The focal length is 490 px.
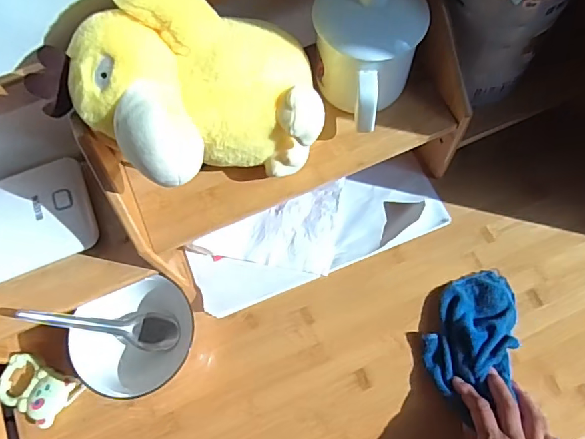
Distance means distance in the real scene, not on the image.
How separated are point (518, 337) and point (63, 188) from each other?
20.32 inches

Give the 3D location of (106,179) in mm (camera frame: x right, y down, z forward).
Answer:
(-159, -34, 418)

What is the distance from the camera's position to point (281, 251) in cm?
57.6

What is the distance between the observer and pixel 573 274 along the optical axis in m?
0.560

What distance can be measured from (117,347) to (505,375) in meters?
0.416

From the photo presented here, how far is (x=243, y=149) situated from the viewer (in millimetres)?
416

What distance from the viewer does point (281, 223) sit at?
58.5 centimetres

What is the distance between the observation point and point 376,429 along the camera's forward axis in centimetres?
51.0

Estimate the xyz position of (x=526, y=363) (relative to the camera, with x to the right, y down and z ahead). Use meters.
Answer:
(0.255, 0.157, 0.533)

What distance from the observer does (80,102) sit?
1.219ft

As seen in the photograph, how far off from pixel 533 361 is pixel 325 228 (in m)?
0.271

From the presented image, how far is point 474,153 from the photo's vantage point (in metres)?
0.625

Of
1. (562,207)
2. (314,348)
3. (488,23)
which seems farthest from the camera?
(562,207)

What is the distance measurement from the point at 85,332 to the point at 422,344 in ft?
1.181

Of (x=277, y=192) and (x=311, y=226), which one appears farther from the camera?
(x=311, y=226)

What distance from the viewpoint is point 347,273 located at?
56.6 cm

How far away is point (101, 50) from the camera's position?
361 mm

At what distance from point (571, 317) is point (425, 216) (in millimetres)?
194

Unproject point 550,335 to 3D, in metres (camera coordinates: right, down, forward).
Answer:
(0.286, 0.128, 0.542)

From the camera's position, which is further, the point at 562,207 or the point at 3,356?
the point at 562,207

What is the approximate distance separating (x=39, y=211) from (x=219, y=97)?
9.65 inches

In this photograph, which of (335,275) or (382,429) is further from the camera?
(335,275)

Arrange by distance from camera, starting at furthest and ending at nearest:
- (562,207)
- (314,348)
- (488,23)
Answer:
(562,207)
(314,348)
(488,23)
